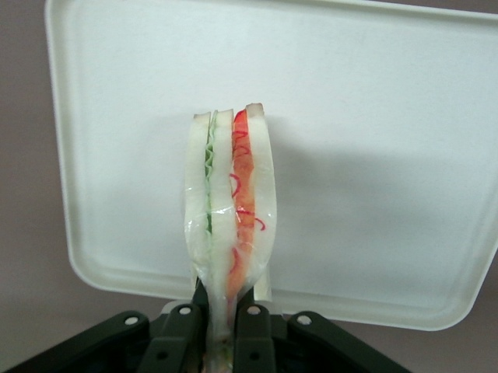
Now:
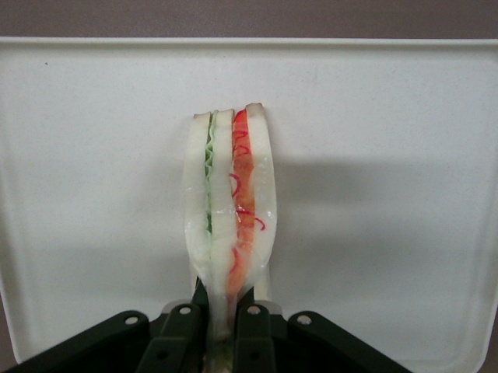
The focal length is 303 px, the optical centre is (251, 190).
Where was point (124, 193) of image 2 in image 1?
[178, 127]
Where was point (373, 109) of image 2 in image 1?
[410, 74]
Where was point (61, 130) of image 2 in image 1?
[129, 63]
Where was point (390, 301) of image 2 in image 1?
[396, 251]
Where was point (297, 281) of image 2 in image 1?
[317, 223]
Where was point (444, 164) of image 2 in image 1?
[466, 133]
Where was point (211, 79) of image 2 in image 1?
[269, 30]
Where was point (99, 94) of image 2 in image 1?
[168, 33]
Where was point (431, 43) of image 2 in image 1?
[476, 16]
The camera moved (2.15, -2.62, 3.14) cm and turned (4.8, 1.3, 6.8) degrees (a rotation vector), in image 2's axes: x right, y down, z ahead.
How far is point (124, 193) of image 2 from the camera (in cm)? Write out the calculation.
In image 1: (178, 127)
Lens distortion: small
Without the rotation = (178, 127) rotated by (-4.8, -1.3, -6.8) degrees = (166, 162)
Shift in x = 166 − 124 = 42 px
Pixels from centre = 166 − 251 = -85 px
Depth = (focal length × move right − pixels from centre × move ahead) / shift = (303 × 2.15 − (-85) × 3.14) / 42 = (651.45 − (-266.9)) / 42 = 918.35 / 42 = 21.9 cm
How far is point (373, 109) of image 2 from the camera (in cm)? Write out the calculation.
In image 1: (410, 74)
Lens distortion: small
Without the rotation = (410, 74) rotated by (-4.8, -1.3, -6.8) degrees = (384, 87)
Shift in y = 87 − 109 = -22 px
Pixels from centre = 87 − 190 = -103 px
Depth = (focal length × move down − pixels from centre × move ahead) / shift = (303 × (-2.62) − (-103) × 3.14) / (-22) = (-793.86 − (-323.42)) / (-22) = -470.44 / (-22) = 21.4 cm
